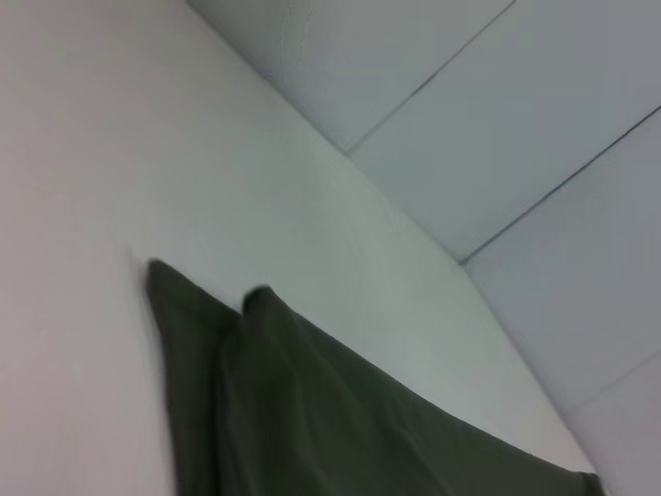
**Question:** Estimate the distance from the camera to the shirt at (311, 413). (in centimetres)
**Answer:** 35.5 cm

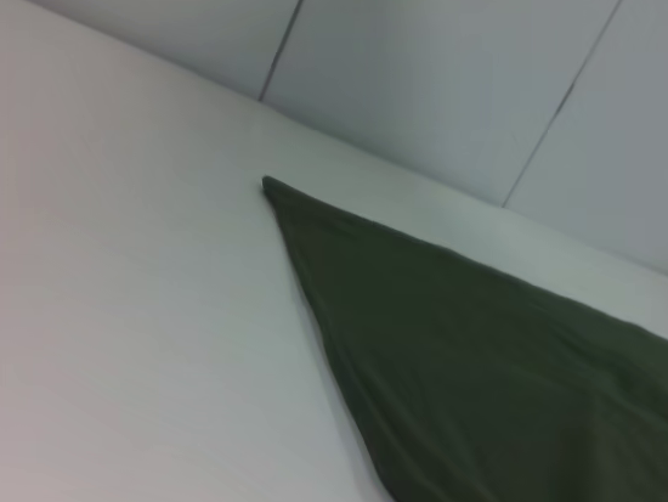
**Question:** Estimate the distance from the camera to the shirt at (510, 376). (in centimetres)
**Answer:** 48.0 cm

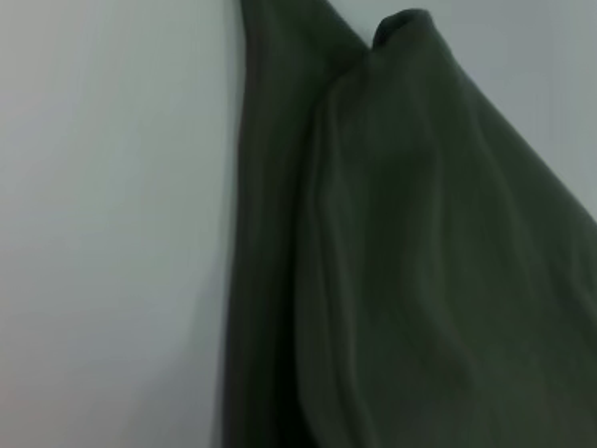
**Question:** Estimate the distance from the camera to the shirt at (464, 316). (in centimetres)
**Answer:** 32.1 cm

